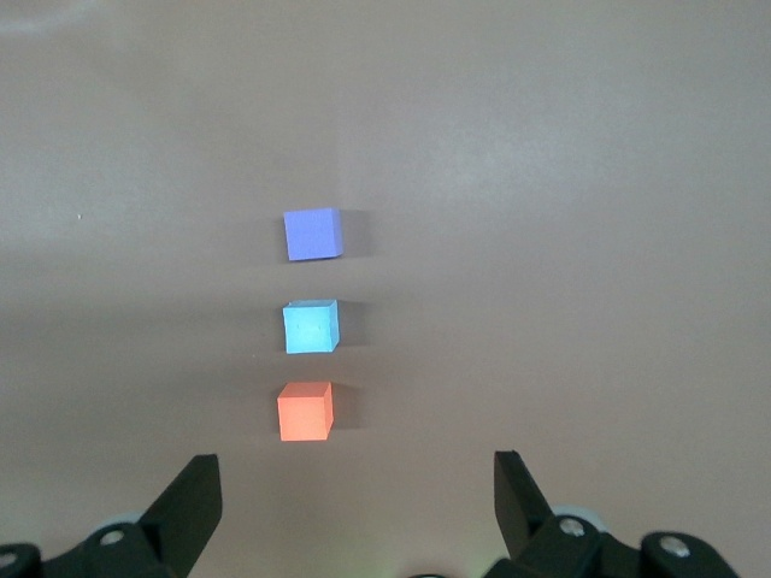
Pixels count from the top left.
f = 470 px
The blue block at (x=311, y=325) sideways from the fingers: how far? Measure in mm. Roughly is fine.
Left 82 mm
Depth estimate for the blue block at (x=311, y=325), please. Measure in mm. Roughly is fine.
589 mm
